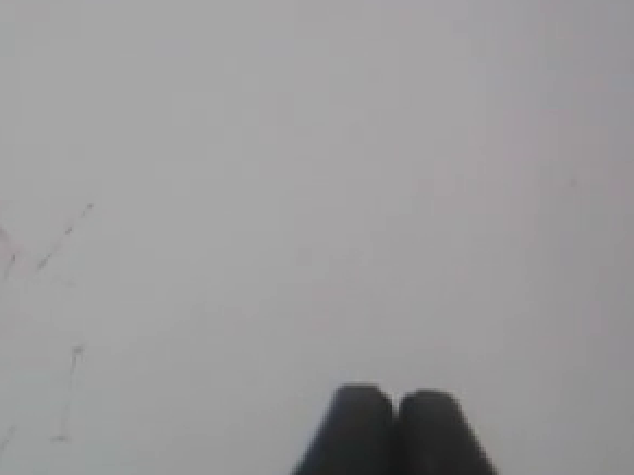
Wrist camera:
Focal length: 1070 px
Question: Next: the surface at (149, 216) or the surface at (310, 430), which is closer to the camera?
Answer: The surface at (310, 430).

Question: is the surface at (269, 434) behind the surface at (59, 112) depth-wise
Answer yes or no.
Answer: No.

Question: From the camera, how far is the surface at (107, 151)? A rough figure will do.
Answer: 50 centimetres.

Question: In this picture, how far from the camera is the surface at (70, 419)? A rough figure will do.
Answer: 42 centimetres.

Question: What depth would a depth sensor at the camera report for the surface at (5, 195)? A rough figure will do.
Answer: 48 centimetres.

